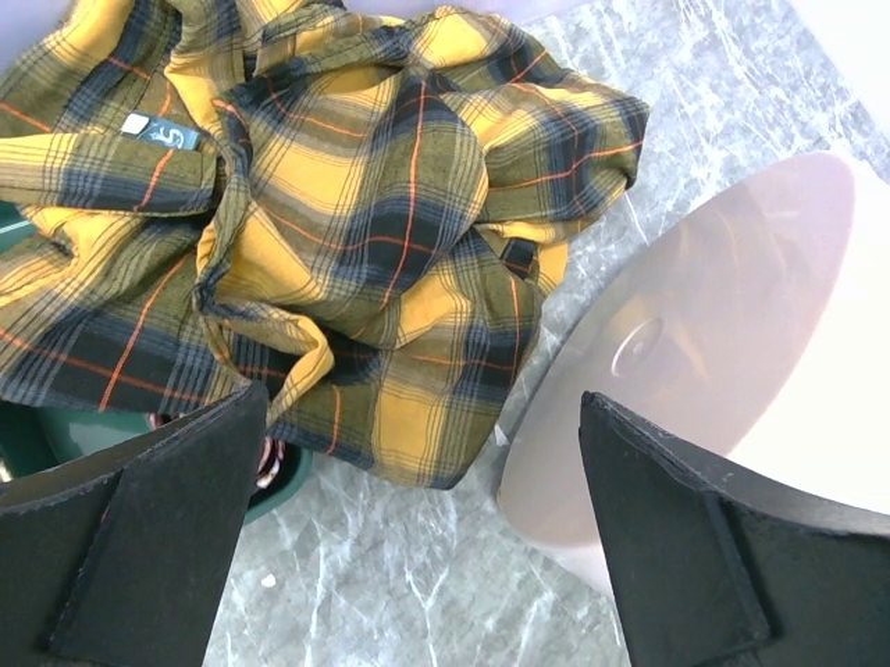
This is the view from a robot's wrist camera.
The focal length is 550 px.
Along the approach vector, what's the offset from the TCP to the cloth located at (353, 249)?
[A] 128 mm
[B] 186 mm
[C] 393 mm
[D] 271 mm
[A]
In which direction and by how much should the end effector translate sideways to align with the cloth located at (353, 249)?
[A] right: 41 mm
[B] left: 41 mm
[B]
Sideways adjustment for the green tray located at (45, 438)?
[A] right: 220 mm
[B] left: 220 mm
[B]
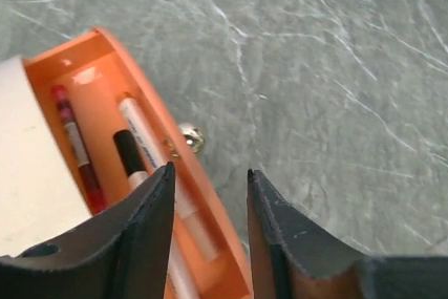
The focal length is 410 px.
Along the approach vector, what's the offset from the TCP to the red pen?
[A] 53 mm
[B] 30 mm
[A]
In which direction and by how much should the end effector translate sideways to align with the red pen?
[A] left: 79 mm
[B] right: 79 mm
[A]
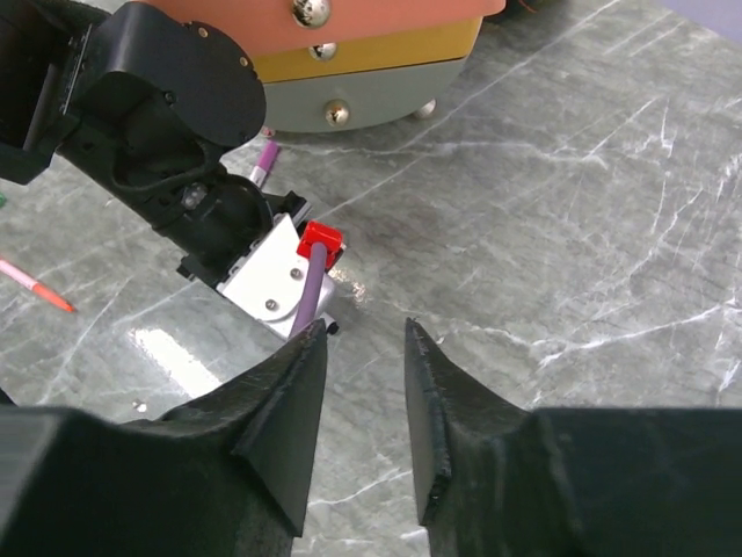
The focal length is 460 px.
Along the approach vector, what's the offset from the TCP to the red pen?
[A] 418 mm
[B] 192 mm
[B]
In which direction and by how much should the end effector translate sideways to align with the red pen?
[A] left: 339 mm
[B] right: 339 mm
[A]
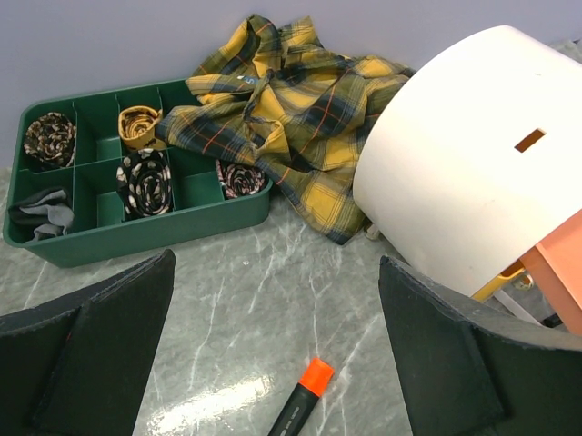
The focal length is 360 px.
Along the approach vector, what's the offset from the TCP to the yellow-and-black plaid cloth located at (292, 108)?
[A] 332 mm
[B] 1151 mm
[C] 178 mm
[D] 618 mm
[A]
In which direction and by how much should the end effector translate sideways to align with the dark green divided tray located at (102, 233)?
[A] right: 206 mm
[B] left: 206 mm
[B]
